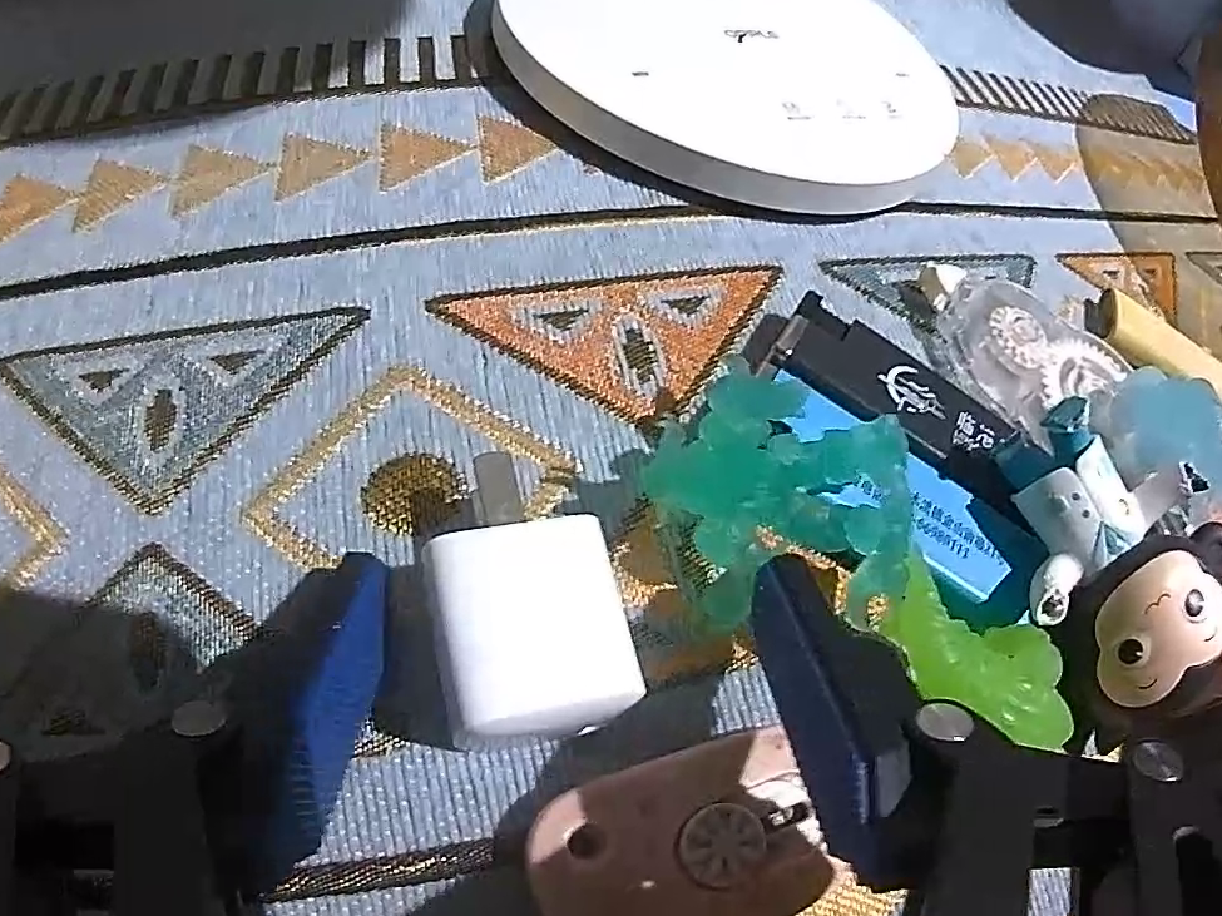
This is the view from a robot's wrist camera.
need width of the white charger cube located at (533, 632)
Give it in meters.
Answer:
Around 0.03 m, I'd say.
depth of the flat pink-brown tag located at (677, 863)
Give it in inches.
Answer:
It's about 4 in away.
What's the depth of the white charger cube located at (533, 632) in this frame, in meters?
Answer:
Looks like 0.10 m.
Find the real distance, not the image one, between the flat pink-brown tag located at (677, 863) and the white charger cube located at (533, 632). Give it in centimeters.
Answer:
Looks like 4 cm.
